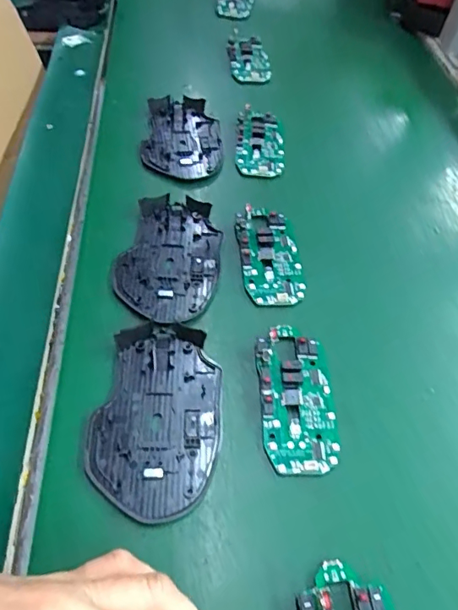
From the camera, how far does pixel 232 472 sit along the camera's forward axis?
0.27 meters

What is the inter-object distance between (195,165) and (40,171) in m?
0.13

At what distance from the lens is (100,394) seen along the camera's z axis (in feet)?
0.93

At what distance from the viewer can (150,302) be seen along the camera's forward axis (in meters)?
0.33

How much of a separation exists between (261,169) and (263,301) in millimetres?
144

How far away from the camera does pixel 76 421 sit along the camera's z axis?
276mm

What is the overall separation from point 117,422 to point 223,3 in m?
0.54

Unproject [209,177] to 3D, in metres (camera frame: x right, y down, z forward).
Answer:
(-0.018, -0.113, 0.415)

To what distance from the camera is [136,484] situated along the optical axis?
0.26 meters

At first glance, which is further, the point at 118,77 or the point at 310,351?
the point at 118,77

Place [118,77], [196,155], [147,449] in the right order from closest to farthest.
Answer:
[147,449], [196,155], [118,77]

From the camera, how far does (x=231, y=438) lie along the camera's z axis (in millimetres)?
280

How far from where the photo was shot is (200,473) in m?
0.27

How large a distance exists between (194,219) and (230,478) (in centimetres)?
20.3

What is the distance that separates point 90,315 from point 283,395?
0.14 meters

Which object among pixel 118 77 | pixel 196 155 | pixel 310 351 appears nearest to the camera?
pixel 310 351

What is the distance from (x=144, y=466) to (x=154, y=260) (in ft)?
0.50

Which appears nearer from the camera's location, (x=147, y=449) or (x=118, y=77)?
(x=147, y=449)

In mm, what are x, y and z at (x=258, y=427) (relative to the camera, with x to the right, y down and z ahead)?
(18, 74, 284)

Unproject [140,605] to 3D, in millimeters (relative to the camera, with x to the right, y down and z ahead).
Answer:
(-36, 123, 192)

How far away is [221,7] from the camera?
581mm

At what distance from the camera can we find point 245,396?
0.30 m

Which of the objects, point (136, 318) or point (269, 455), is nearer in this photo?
point (269, 455)
